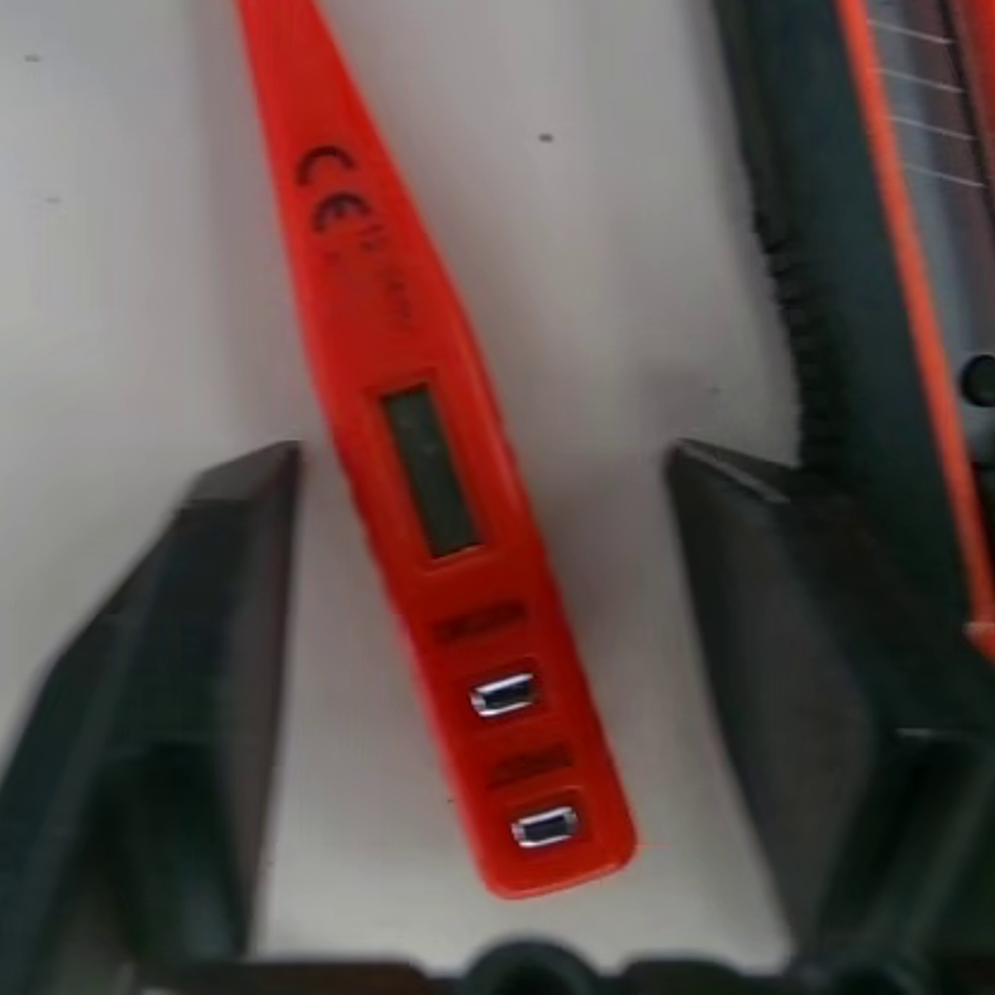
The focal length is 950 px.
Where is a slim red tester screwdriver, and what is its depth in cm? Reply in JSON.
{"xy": [422, 451], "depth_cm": 8.9}
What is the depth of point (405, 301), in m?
0.089
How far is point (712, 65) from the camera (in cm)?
9.2
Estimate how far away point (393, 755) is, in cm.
10.0
